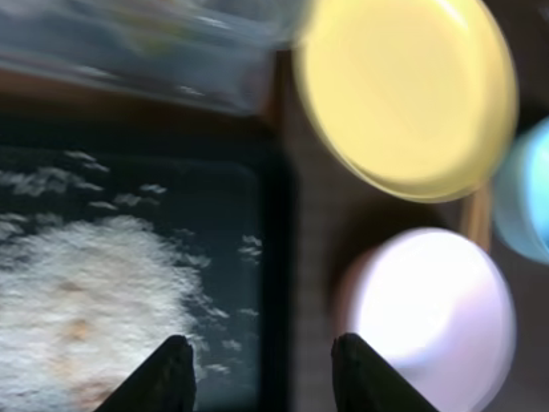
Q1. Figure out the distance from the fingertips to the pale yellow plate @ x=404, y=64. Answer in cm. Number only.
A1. 29.9

